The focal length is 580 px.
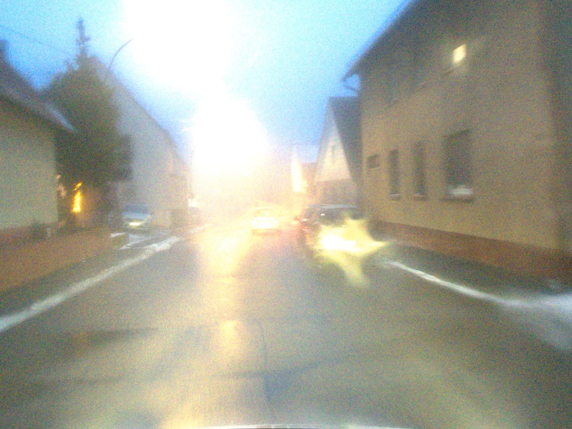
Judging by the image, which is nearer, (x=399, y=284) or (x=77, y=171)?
(x=399, y=284)

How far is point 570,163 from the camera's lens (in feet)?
31.2

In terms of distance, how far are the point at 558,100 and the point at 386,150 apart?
10961 mm

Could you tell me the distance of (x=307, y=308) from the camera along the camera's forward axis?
348 inches

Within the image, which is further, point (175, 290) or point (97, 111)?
point (97, 111)

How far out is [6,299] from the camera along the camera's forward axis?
1020 cm

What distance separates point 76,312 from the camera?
9173 mm

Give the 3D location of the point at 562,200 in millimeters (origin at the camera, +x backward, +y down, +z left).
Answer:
(-9920, -230, -4692)

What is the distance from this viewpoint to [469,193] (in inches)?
556

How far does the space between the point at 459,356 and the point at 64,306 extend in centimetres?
679

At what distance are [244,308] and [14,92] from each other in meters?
6.52

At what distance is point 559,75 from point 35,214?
1264 cm

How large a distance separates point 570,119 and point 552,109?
1.96 ft

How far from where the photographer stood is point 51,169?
17.1 metres

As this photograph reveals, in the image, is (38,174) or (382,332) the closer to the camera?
(382,332)

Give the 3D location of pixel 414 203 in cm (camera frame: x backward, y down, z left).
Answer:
(-1770, -31, -393)

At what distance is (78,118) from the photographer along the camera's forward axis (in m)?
18.7

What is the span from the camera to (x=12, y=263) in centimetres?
1161

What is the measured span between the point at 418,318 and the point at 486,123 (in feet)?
20.2

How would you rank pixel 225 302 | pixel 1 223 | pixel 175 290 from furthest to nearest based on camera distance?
1. pixel 1 223
2. pixel 175 290
3. pixel 225 302

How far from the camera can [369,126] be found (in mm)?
23148

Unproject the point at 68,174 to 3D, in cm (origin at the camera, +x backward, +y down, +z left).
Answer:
(-1965, -129, 749)

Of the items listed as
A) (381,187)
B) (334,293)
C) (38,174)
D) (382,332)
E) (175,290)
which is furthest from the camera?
(381,187)
